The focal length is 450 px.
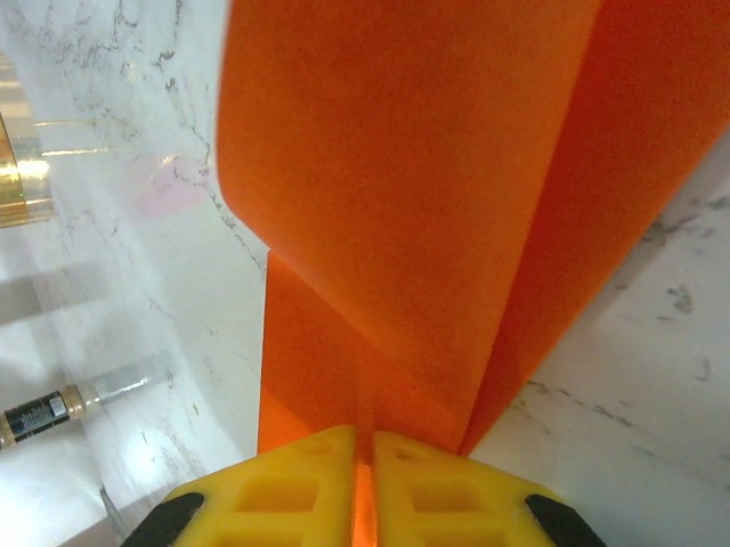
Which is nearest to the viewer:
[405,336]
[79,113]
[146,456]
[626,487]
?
[626,487]

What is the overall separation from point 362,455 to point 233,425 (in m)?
0.083

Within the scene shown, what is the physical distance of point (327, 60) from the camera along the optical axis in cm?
7.3

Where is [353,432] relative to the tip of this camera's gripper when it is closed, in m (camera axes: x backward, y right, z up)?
(0.008, -0.003, 0.007)

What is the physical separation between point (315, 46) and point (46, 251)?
0.402m

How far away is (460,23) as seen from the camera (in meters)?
0.057

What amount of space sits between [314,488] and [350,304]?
0.033m

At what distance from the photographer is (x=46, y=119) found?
23.7cm

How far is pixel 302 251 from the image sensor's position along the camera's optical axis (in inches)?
3.67

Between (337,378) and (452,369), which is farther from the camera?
(337,378)

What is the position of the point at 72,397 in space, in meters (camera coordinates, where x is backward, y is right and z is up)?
(-0.497, -0.327, -0.134)

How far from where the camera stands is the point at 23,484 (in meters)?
0.594

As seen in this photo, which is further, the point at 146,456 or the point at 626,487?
the point at 146,456

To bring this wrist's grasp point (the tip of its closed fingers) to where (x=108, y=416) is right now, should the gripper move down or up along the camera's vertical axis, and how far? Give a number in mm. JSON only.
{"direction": "down", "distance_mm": 84}

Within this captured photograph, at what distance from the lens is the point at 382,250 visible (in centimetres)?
7.6

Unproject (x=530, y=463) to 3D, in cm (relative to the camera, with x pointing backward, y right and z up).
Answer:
(-6.7, 2.5, -2.8)

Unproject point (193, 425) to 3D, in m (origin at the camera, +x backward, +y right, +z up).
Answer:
(-0.195, -0.075, -0.065)

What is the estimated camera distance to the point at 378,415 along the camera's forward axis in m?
0.090

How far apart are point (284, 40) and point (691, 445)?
0.274ft

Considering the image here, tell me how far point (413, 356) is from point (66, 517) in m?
0.771

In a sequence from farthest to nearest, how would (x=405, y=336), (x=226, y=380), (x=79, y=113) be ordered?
1. (x=79, y=113)
2. (x=226, y=380)
3. (x=405, y=336)

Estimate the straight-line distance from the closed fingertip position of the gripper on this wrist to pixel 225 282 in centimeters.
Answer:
6.4

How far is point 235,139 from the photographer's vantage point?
100 mm

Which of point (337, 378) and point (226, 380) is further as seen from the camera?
point (226, 380)

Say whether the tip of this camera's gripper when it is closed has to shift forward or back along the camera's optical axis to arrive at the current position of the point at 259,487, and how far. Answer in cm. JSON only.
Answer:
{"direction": "back", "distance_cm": 2.4}

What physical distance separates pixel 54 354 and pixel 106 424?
0.933ft

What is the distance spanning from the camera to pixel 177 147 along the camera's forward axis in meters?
0.126
